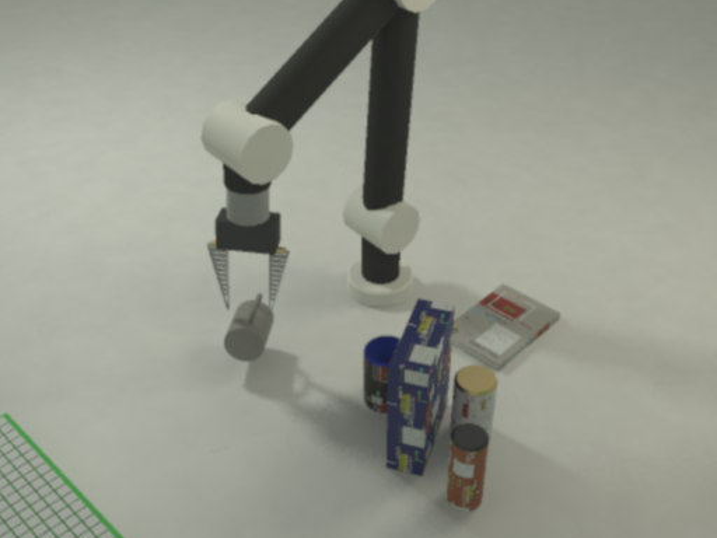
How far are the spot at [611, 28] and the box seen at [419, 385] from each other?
1.91 m
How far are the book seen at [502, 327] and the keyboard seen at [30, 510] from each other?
0.82 m
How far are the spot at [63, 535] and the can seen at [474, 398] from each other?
0.61 m
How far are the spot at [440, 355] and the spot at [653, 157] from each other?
1.09 m
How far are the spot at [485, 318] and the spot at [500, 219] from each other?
0.36 m
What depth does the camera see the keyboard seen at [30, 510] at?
1.31 m
